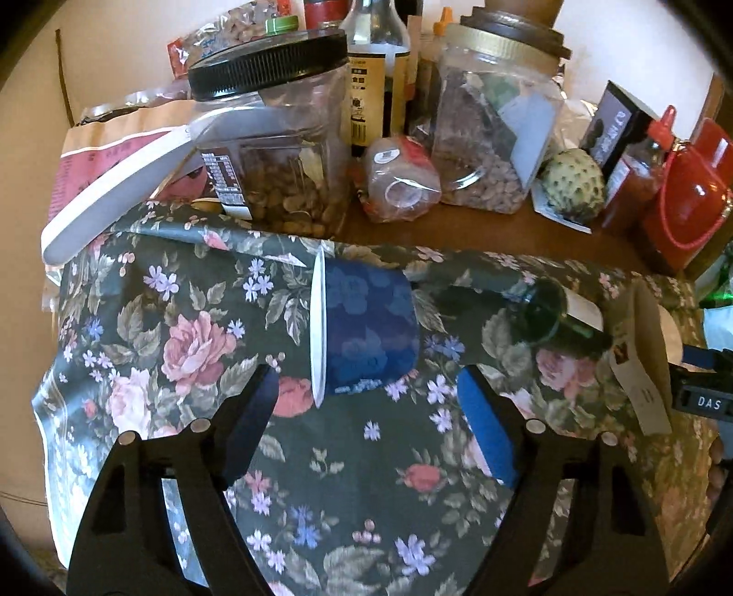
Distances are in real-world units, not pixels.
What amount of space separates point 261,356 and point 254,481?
76mm

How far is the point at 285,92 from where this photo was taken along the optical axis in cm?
9.5

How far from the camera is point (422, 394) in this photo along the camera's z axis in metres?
0.147

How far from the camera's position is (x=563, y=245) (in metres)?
0.204

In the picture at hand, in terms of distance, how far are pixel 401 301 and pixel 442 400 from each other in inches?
2.70

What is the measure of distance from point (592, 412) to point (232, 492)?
23.3 centimetres

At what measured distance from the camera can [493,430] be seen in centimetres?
7.4

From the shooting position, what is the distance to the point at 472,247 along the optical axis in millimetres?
199

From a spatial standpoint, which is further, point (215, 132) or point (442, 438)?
point (442, 438)

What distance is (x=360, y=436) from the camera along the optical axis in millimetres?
135

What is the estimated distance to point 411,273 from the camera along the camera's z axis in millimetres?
148

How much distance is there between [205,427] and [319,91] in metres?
0.144

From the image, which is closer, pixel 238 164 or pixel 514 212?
pixel 238 164

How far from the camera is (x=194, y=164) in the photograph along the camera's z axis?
17.5 centimetres

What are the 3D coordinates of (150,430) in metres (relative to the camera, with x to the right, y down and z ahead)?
(-0.141, 0.089, 0.128)

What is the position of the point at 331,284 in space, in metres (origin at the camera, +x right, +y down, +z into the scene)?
(-0.013, -0.004, 0.108)

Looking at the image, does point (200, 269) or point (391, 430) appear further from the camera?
point (200, 269)
